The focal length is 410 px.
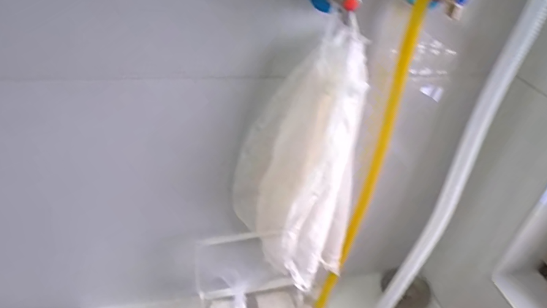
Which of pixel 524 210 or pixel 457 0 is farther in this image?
pixel 524 210

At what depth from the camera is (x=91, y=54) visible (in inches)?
13.91

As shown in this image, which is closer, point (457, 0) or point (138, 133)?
point (457, 0)

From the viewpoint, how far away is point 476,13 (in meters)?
0.463

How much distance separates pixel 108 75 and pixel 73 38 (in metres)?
0.083

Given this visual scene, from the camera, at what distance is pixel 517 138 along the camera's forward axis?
0.519 metres

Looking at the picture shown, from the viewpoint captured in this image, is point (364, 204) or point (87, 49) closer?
point (87, 49)

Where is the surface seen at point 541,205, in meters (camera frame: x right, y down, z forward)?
(0.323, 0.062, 0.507)

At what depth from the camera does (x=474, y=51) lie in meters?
0.485

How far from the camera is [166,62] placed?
0.427 metres

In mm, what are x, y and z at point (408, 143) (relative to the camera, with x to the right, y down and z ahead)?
(180, -14, 551)

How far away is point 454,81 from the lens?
19.89 inches

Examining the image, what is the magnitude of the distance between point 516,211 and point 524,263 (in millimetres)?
112

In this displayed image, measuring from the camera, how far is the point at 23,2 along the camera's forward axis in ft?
0.767

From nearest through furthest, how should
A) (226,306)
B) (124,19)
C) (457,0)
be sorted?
(124,19)
(457,0)
(226,306)

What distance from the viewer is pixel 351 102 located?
1.331ft

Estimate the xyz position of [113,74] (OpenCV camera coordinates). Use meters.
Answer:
(-0.161, -0.080, 0.400)

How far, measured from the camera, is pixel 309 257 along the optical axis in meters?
0.553

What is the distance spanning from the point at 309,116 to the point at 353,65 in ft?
0.227

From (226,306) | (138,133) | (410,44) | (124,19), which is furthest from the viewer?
(226,306)

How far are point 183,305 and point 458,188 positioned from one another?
1.408 feet

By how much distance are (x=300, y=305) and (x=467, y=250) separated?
0.871 feet

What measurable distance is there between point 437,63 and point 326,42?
176mm
